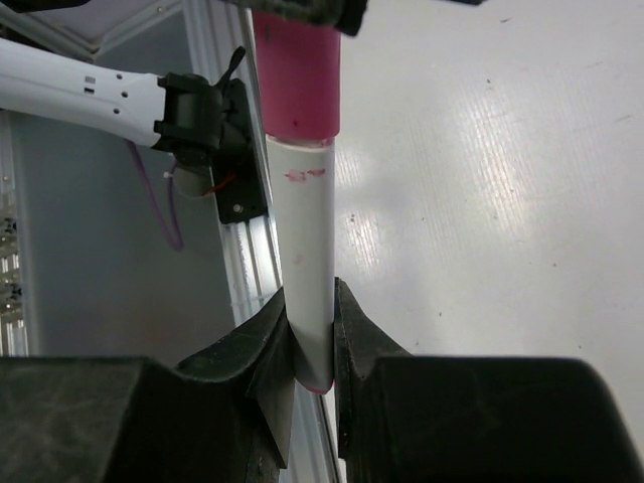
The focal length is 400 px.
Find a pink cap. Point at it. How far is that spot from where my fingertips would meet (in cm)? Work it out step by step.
Where the fingertips would meet: at (315, 288), depth ≈ 14.9 cm
Pink cap: at (299, 75), depth ≈ 6.1 cm
Ahead = object depth - fingertip depth = 6.1 - 14.9 = -8.8 cm
Right of the fingertips ≈ 0.1 cm
Down from the fingertips ≈ -4.4 cm
Straight-line distance = √(ahead² + right² + down²) = √((-8.8)² + 0.1² + (-4.4)²) = 9.8 cm
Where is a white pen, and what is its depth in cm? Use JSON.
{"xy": [307, 252], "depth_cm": 8.7}
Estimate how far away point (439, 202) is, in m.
0.451
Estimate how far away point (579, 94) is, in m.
0.411
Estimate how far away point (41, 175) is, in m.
0.695
